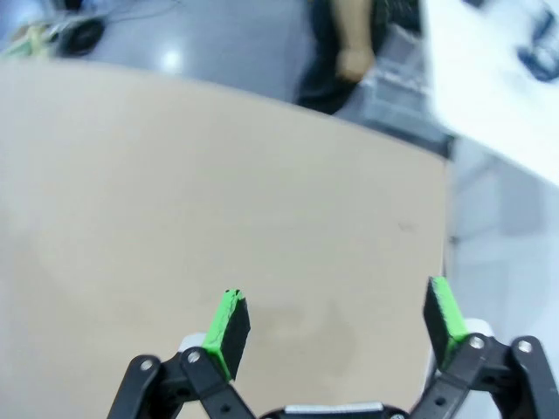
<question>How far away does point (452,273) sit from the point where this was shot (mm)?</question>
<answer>1471 mm.</answer>
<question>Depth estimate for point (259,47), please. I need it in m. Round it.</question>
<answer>1.93 m.</answer>
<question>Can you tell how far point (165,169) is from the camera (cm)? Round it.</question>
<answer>43 cm.</answer>
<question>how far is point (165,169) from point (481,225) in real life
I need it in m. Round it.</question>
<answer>1.46 m.</answer>
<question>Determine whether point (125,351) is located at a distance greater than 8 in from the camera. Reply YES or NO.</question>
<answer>YES.</answer>
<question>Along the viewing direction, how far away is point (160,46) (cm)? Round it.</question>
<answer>184 cm.</answer>
